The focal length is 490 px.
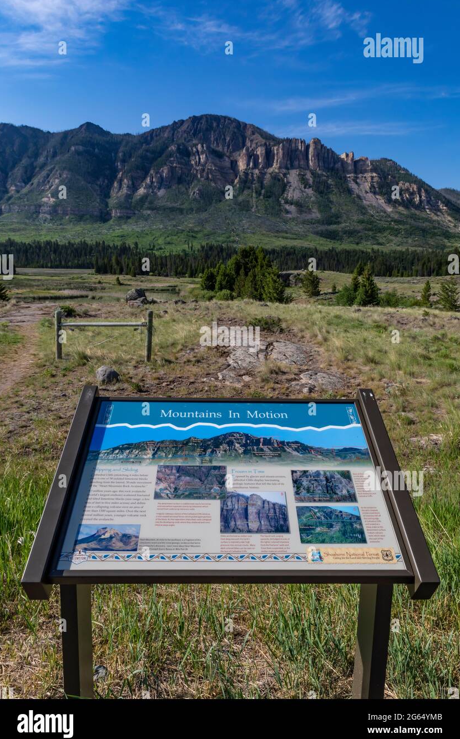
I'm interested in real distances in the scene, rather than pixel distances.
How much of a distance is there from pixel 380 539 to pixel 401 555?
0.09 m

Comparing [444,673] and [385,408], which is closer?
[444,673]

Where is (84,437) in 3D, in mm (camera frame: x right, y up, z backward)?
(-619, -289, -2084)

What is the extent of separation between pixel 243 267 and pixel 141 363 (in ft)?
71.5

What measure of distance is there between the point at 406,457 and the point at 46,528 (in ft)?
16.0

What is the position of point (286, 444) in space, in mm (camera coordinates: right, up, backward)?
(248, -328, -2153)

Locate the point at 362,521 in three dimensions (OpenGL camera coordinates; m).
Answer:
(0.50, -0.58, -1.88)

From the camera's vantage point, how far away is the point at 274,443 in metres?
2.15

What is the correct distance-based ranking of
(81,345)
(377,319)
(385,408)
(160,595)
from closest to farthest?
(160,595) → (385,408) → (81,345) → (377,319)

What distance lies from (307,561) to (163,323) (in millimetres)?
13908

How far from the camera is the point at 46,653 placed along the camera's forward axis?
2424 mm

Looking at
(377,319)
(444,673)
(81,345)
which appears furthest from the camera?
(377,319)

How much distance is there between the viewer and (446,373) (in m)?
9.72

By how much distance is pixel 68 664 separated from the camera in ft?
6.07

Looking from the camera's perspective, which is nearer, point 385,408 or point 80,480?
point 80,480

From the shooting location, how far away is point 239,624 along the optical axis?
8.78 ft

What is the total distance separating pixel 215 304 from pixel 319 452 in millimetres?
18242

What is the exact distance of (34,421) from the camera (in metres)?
7.35

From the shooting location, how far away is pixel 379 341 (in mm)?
12478

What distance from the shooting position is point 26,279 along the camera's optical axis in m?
47.5

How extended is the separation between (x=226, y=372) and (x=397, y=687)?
25.6 feet

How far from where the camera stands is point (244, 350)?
11253mm
